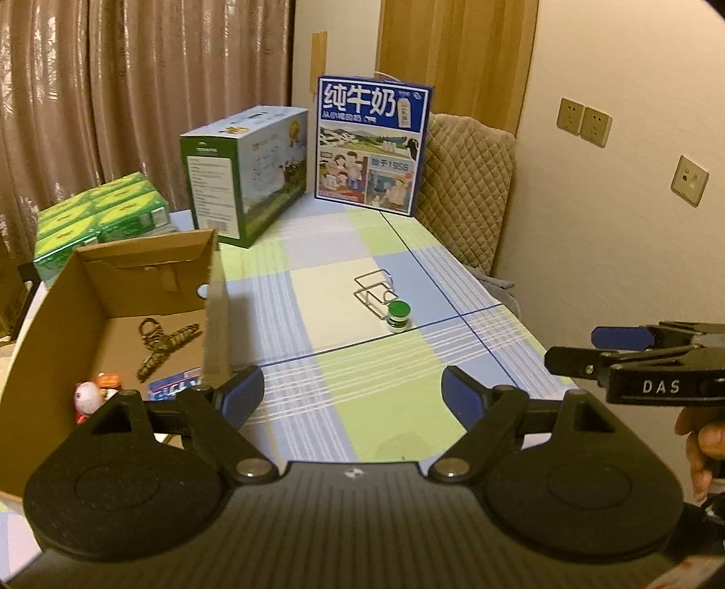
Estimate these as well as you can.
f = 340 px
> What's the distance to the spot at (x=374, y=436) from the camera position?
around 0.331 m
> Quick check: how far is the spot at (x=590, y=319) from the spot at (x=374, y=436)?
around 0.796 m
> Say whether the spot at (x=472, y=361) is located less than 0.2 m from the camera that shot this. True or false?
false
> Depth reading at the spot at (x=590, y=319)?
around 0.788 m
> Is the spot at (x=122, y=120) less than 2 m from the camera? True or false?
true
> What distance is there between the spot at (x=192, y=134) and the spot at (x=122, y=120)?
around 1.007 m
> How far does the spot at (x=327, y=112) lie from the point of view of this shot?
around 0.615 m
